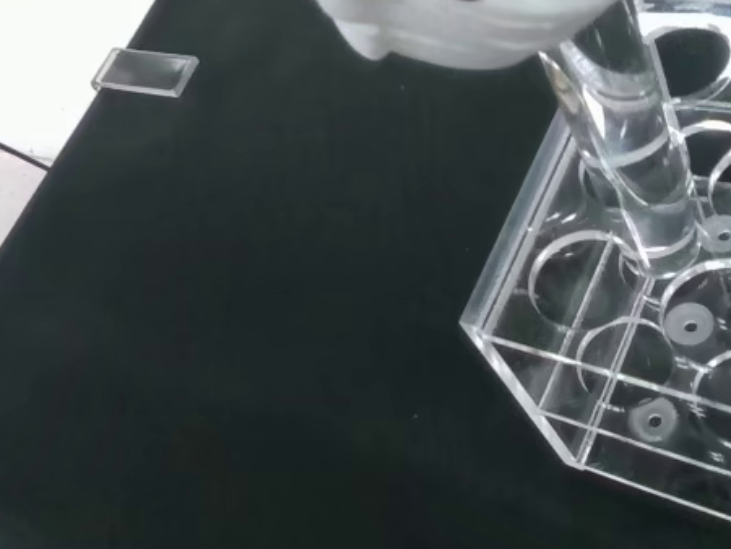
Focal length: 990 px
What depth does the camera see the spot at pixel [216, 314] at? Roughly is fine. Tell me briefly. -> The spot at pixel [216, 314] sits 12 in from the camera.
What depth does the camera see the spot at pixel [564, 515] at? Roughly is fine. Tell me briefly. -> The depth of the spot at pixel [564, 515] is 9 in.
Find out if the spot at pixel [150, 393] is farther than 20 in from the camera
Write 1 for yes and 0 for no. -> 0
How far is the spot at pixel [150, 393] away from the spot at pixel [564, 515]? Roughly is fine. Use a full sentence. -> A string stretched from the spot at pixel [150, 393] to the spot at pixel [564, 515] would measure 5 in.
